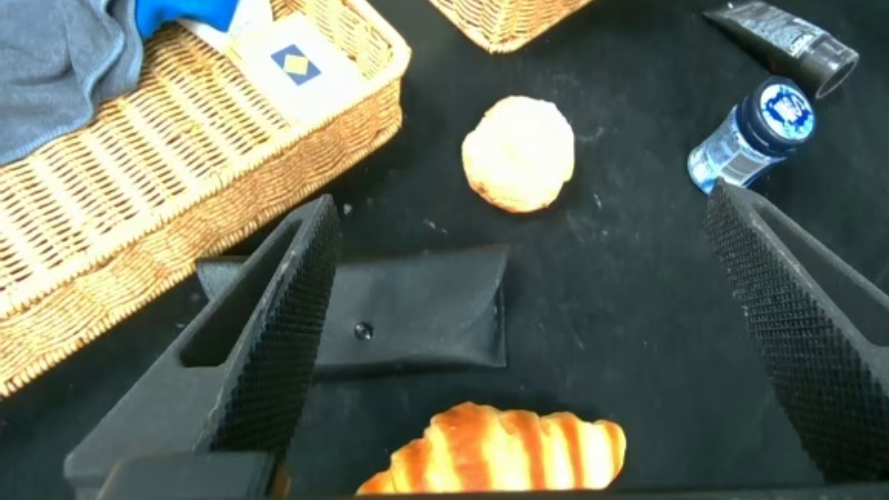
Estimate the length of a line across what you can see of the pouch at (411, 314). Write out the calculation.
Actual size ≈ 6.3 cm
Edge pixels: (408, 258), (415, 370)
Size in pixels = √((415 − 408)² + (370 − 258)²) = 112 px
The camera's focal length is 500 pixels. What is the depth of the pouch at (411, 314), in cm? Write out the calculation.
Depth = focal length × actual size ÷ size in pixels = 500 × 6.3 ÷ 112 = 28.1 cm
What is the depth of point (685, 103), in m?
0.428
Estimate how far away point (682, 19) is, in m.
0.477
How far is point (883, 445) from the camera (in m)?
0.071
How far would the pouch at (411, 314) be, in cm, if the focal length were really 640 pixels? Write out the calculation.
Depth = focal length × actual size ÷ size in pixels = 640 × 6.3 ÷ 112 = 36.0 cm
